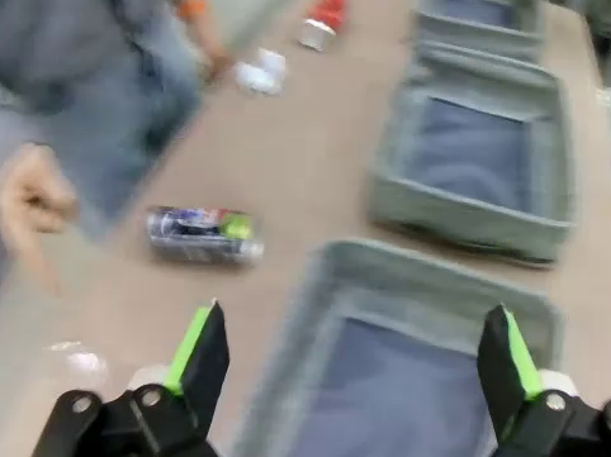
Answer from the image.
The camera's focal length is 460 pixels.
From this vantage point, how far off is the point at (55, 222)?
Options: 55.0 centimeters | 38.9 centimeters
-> 38.9 centimeters
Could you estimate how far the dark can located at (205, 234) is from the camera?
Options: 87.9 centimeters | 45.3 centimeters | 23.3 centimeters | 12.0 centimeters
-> 45.3 centimeters
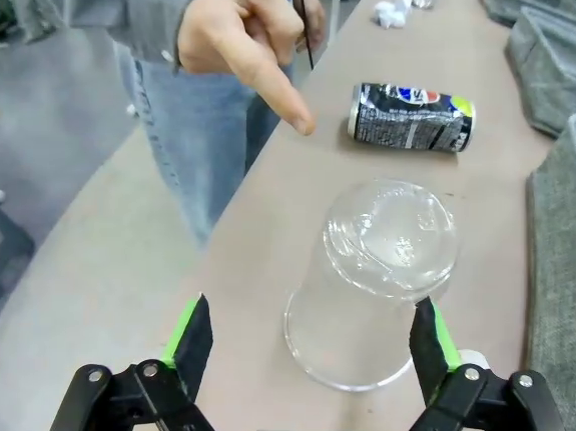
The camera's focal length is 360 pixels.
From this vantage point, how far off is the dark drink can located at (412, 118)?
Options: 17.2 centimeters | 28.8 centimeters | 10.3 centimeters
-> 28.8 centimeters
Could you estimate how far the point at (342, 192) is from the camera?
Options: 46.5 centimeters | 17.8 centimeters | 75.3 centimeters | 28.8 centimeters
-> 28.8 centimeters
